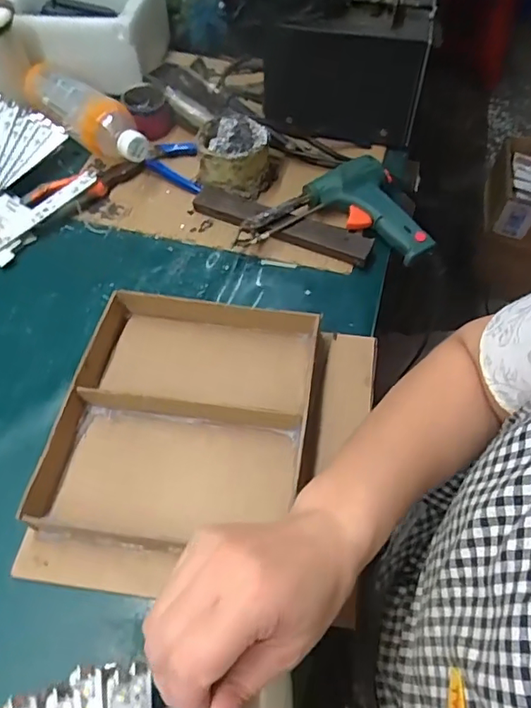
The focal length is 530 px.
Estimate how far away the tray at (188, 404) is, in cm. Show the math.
Edge pixels: (50, 431), (301, 471)
Physical span ≈ 22.3 cm
Span in pixels = sqrt((301 - 50)^2 + (471 - 431)^2) = 254 px
Depth = focal length * physical span / span in pixels = 530 * 22.3 / 254 = 46.5 cm
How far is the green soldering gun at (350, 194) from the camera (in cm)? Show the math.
Edge pixels: (242, 223), (434, 245)
Physical span ≈ 21.5 cm
Span in pixels = sqrt((434 - 242)^2 + (245 - 223)^2) = 193 px
Depth = focal length * physical span / span in pixels = 530 * 21.5 / 193 = 59.0 cm
